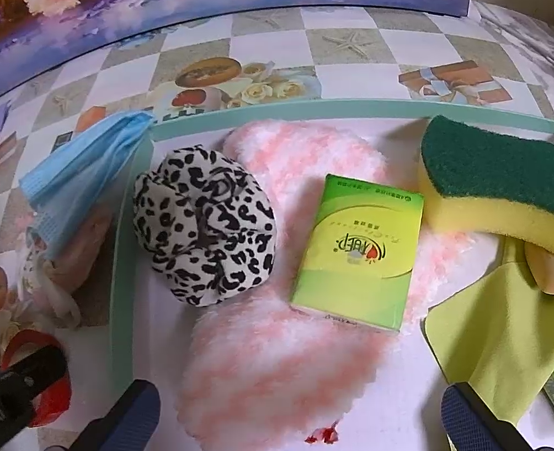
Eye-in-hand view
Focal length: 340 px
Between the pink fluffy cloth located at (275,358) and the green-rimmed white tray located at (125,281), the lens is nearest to the pink fluffy cloth.
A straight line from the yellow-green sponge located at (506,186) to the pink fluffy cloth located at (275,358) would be 5.1 inches long.
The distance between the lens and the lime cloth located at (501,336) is 5.0 inches.
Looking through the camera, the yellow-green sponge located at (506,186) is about 5.2 inches away.
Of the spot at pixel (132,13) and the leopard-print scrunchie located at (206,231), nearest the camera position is the leopard-print scrunchie located at (206,231).
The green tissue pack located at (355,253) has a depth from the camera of 5.3 inches.
